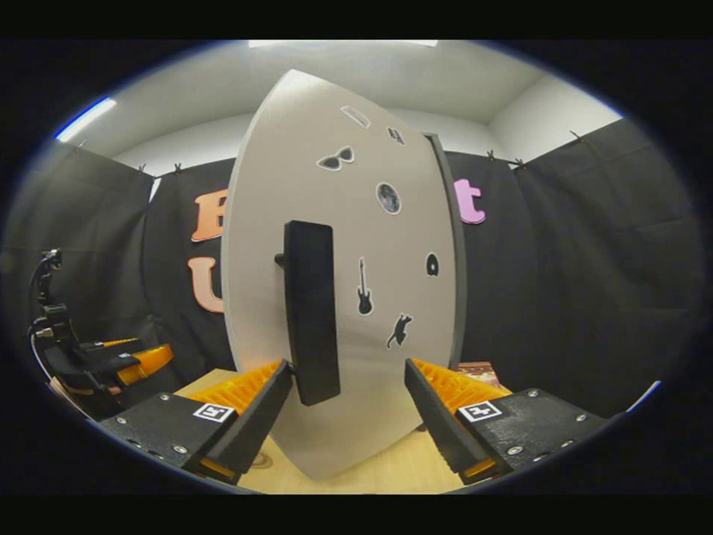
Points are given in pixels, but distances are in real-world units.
- Q: distance between the spot at (221, 136) and the spot at (321, 346)? No need to be exact.
- approx. 176 cm
- distance camera the spot at (497, 148)
No need to be exact.
- approx. 159 cm
- Which of the spot at (352, 198) and the spot at (312, 278) is at the front, depth-wise?
- the spot at (312, 278)
- What distance separates the spot at (321, 346) from the camera? No need to be exact.
- approx. 13 cm
- Depth of the spot at (169, 310) from the viewer? No need to be exact.
- approx. 81 cm
- Please tell me the depth of the spot at (267, 331) as seen from the camera. No need to be exact.
- approx. 12 cm
- What's the depth to the spot at (221, 136)? No need to be exact.
- approx. 119 cm
